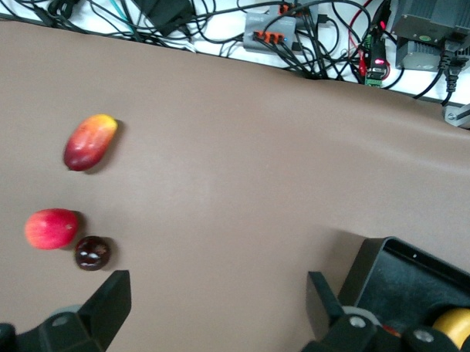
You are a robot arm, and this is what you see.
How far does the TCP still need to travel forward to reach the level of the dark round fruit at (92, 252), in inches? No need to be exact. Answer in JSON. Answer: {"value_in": 13}
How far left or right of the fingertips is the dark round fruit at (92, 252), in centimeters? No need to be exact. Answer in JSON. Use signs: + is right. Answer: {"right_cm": -24}
